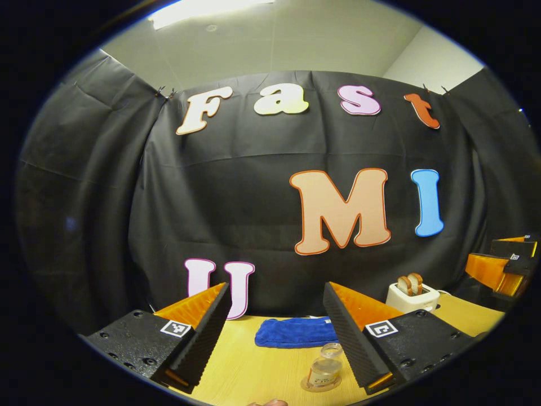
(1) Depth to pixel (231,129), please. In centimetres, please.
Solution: I'd estimate 68.7cm.
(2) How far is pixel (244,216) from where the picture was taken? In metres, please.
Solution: Somewhere near 0.610m.
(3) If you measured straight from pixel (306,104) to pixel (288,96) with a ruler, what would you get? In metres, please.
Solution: That's roughly 0.110m.
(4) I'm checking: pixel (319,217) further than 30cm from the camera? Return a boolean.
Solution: True
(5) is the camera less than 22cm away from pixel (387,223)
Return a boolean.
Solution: False
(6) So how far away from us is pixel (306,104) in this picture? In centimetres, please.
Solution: Looks like 66.9cm.
